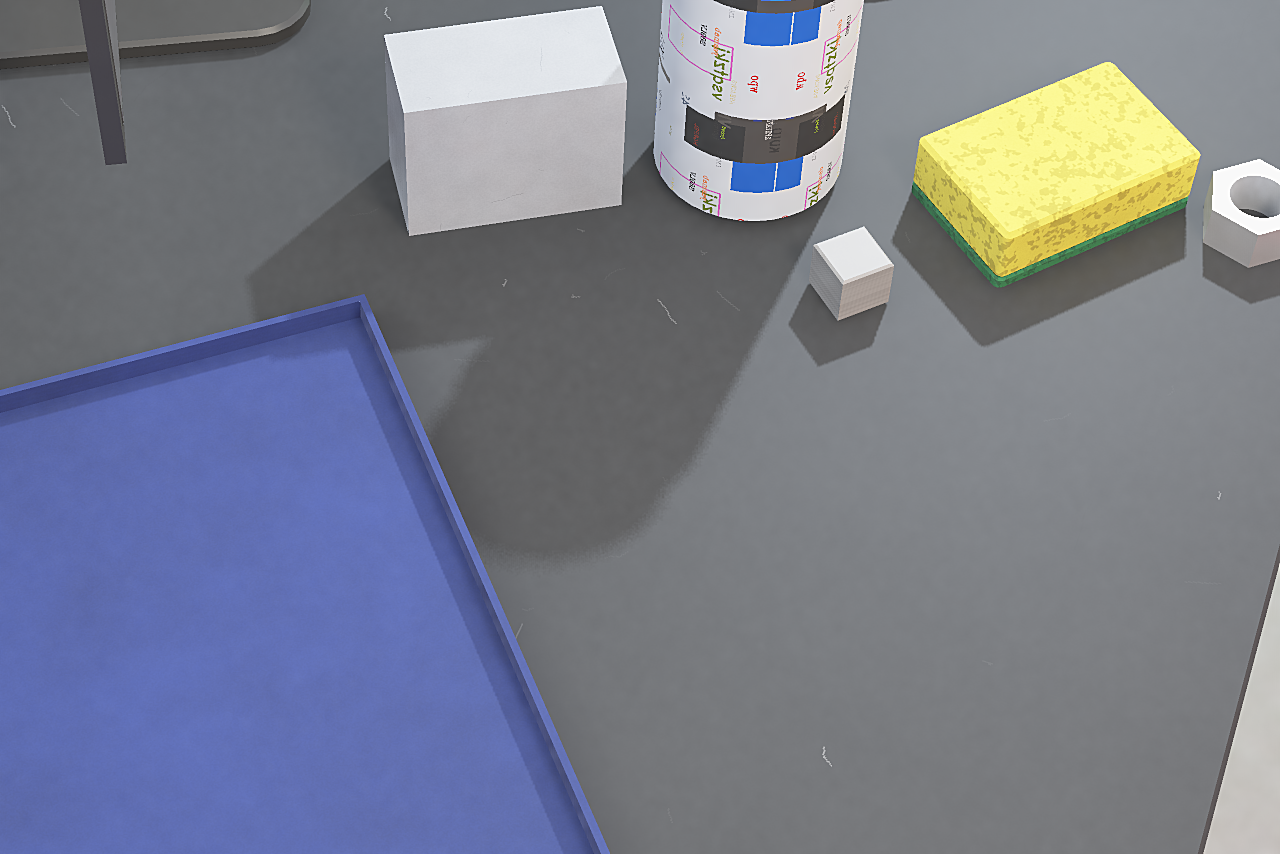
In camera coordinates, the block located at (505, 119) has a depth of 109.7 centimetres.
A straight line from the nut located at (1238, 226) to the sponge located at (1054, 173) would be 8.0 centimetres long.
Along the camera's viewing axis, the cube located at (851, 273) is 110.1 centimetres out.
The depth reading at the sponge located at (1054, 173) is 112.8 centimetres.
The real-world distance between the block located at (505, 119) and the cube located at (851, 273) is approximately 15.2 centimetres.
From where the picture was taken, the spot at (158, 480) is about 104.8 centimetres away.
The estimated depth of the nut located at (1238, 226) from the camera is 113.2 centimetres.
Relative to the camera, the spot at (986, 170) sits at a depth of 112.8 centimetres.
